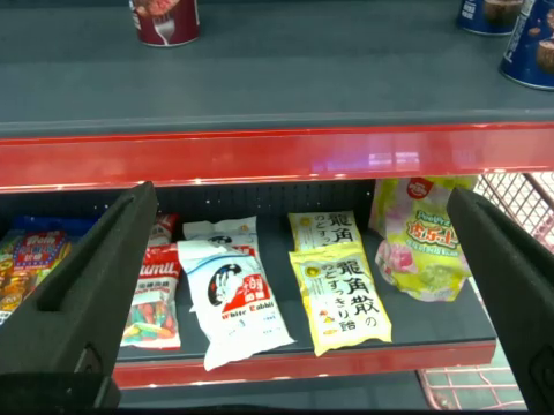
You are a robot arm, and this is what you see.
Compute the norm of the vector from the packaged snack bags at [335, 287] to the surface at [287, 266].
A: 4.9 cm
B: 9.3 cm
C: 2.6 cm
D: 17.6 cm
B
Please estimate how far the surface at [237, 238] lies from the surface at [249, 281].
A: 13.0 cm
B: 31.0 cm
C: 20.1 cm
A
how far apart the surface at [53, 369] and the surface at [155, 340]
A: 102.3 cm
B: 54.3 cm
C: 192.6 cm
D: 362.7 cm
B
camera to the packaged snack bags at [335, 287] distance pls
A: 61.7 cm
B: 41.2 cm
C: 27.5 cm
A
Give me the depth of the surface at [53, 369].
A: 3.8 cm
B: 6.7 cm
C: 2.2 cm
B
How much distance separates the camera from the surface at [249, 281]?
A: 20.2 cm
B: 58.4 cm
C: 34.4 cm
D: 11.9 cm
B
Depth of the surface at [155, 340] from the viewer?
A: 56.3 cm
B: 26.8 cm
A
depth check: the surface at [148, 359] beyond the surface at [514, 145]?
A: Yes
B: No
A
